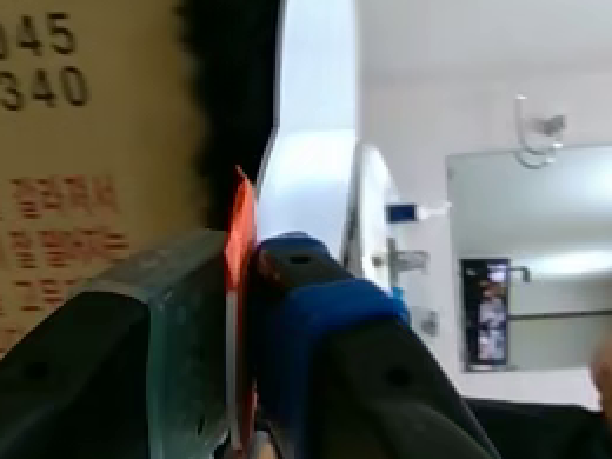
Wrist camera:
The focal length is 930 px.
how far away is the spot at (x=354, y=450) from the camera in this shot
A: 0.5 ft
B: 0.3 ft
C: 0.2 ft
B: 0.3 ft
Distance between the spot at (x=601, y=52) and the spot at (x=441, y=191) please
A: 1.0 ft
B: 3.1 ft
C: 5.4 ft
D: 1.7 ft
D: 1.7 ft
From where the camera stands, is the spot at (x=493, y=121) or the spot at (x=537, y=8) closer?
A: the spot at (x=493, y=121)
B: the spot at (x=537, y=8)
B: the spot at (x=537, y=8)
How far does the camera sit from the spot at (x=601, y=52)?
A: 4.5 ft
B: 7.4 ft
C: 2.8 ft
B: 7.4 ft
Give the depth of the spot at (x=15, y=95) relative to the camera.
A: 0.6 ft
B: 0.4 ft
B: 0.4 ft
